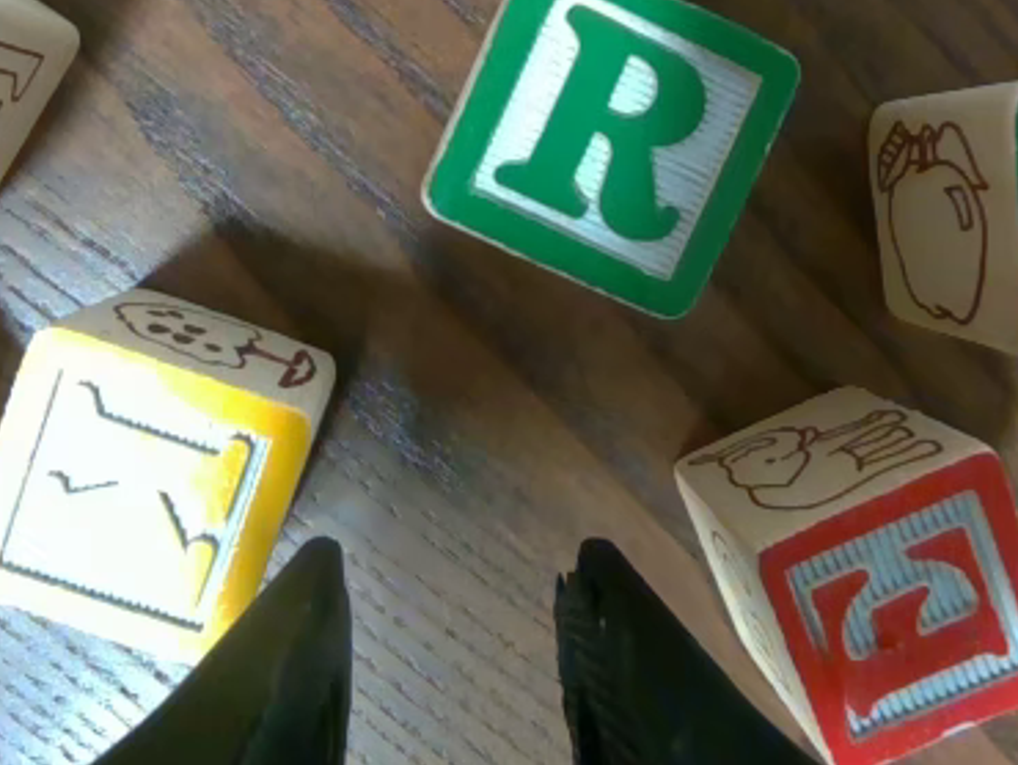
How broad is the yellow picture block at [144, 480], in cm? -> For the yellow picture block at [144, 480], the width is 3 centimetres.
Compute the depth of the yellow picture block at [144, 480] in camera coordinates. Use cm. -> The z-distance from the camera to the yellow picture block at [144, 480] is 9 centimetres.
